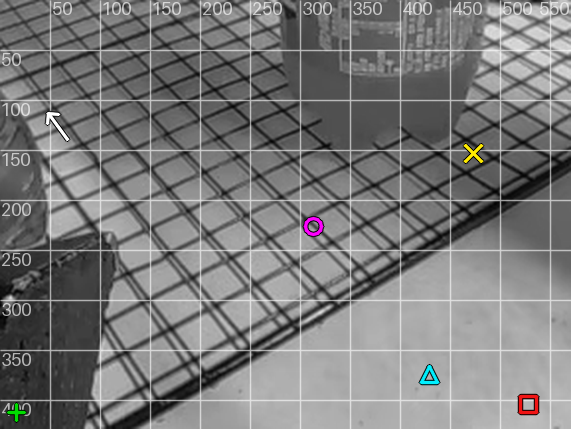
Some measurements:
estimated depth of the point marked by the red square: 17.7 centimetres
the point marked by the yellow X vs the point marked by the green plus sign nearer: the point marked by the green plus sign
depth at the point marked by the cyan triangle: 18.5 centimetres
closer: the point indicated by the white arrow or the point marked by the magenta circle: the point marked by the magenta circle
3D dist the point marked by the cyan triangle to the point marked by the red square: 2.3 centimetres
